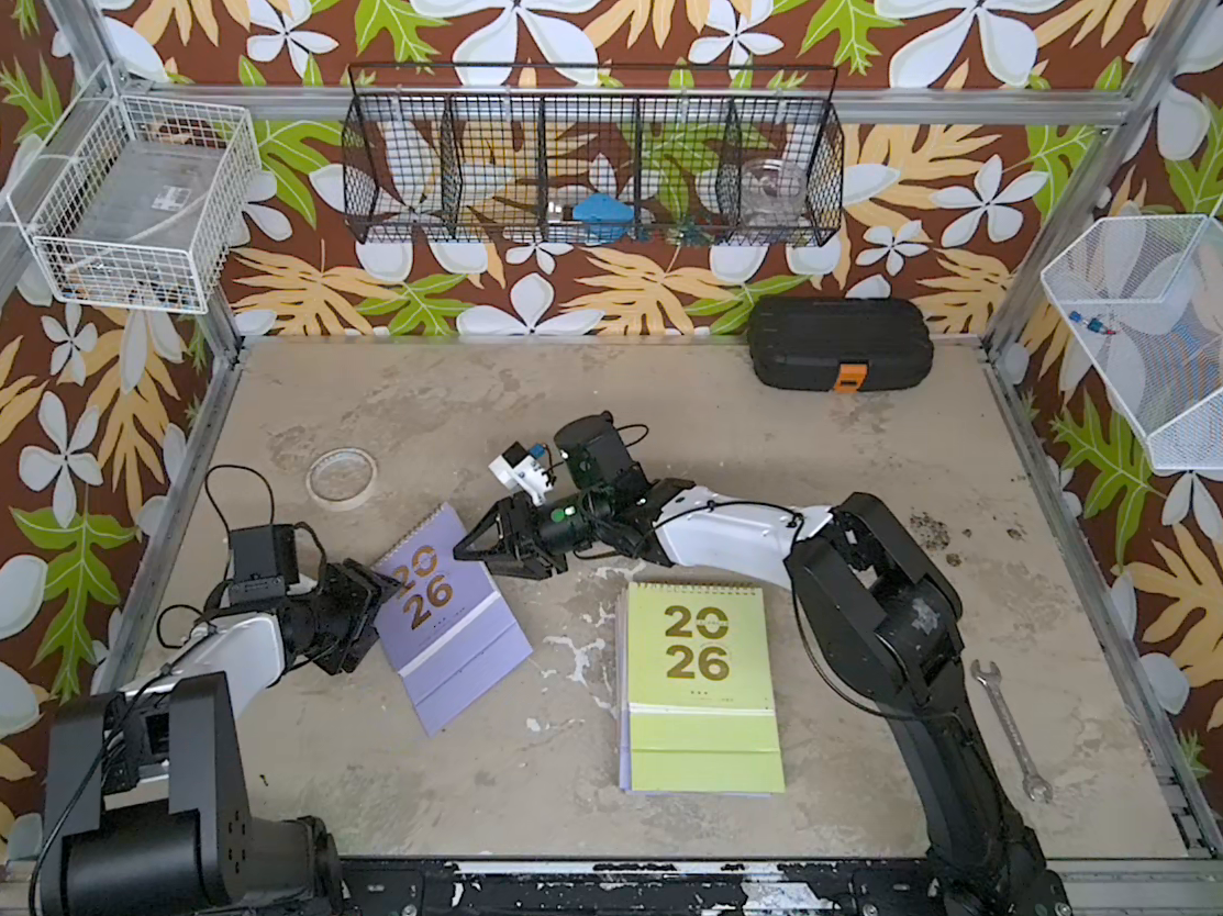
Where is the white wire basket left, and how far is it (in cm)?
(136, 205), 86.7 cm
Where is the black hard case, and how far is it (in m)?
(820, 344), 1.169 m
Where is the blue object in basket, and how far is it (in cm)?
(600, 215), 95.9 cm
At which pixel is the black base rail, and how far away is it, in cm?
(900, 902), 75.9 cm
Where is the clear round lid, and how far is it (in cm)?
(343, 477), 107.5 cm
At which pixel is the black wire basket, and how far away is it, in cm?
(488, 155), 101.4 cm
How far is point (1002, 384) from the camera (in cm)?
124.5
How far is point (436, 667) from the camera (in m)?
0.89
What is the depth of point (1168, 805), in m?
0.83
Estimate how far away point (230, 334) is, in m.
1.25
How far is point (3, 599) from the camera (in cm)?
75.7
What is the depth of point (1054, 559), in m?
1.00
